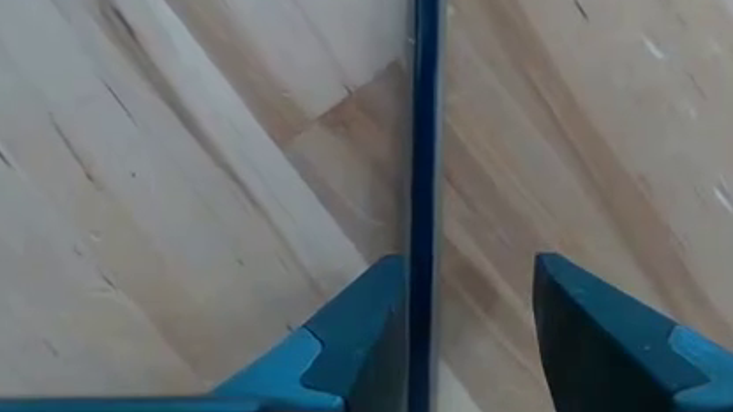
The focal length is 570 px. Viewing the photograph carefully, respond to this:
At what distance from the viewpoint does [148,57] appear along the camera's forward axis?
11.6 cm

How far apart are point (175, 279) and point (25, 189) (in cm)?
3.5

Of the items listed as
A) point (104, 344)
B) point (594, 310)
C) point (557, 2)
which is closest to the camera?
point (594, 310)

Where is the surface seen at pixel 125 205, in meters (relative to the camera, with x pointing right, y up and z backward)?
(-0.049, 0.000, -0.122)

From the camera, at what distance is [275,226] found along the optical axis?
0.12 meters

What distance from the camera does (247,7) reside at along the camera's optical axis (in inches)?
4.44

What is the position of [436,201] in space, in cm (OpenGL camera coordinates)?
(1.4, 0.1, -11.5)

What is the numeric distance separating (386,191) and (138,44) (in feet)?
0.19

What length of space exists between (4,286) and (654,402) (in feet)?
0.41

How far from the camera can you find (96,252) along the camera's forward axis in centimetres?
12.4

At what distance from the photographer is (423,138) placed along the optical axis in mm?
113

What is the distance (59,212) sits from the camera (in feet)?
0.41

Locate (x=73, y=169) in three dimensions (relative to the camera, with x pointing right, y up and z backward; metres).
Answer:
(-0.059, 0.008, -0.122)

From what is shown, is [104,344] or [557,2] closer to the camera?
[557,2]

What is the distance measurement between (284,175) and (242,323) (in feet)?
0.11

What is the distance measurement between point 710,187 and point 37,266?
0.457 feet

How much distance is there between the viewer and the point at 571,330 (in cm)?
8.2

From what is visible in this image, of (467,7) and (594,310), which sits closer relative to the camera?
(594,310)

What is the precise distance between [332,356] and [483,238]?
0.06 metres

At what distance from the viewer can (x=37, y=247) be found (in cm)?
12.5

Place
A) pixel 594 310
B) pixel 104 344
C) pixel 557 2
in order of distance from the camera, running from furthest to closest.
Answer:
pixel 104 344 > pixel 557 2 > pixel 594 310

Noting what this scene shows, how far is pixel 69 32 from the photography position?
117 millimetres

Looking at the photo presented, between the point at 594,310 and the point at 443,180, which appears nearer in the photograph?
the point at 594,310
